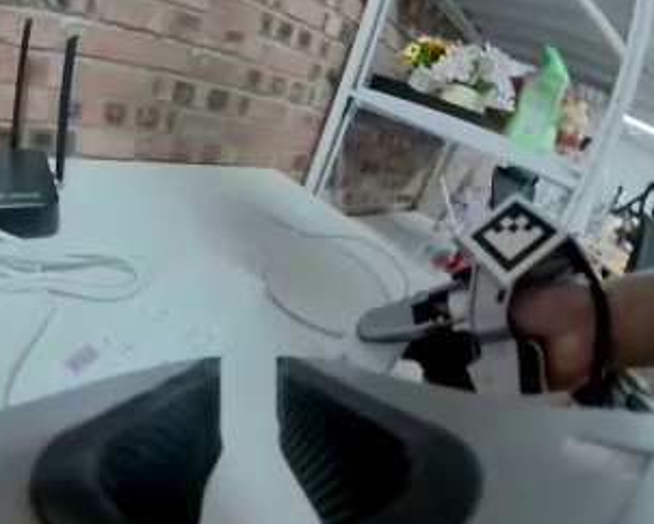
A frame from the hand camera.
which nearer pixel (297, 328) vs pixel (377, 48) - Pixel (297, 328)
range to pixel (479, 102) - 71 cm
pixel (83, 217) or pixel (354, 133) nearer camera - Pixel (83, 217)
depth to pixel (165, 198) - 45 cm
straight-line distance pixel (297, 328) to pixel (354, 133) - 76 cm
line length pixel (165, 198) to pixel (423, 94) - 61 cm
range to pixel (423, 94) - 70 cm
